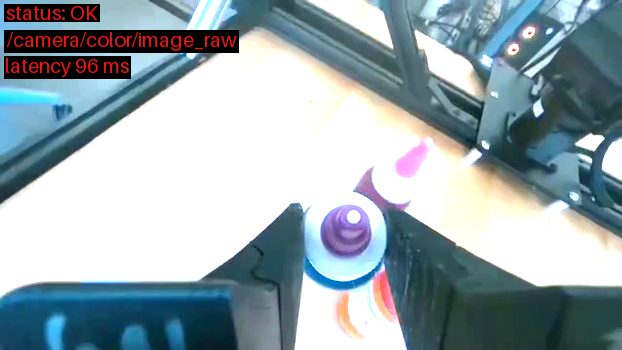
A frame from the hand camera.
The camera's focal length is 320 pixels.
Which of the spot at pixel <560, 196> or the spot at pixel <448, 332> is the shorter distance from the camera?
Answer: The spot at pixel <448, 332>.
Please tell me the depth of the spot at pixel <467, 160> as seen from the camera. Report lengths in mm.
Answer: Approximately 357 millimeters.
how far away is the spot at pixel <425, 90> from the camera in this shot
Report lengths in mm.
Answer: Somewhere near 352 millimeters.
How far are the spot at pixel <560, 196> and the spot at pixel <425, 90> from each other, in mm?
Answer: Somewhere around 182 millimeters.
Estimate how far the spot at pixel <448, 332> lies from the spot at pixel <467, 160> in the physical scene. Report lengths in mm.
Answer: Best guess: 335 millimeters.
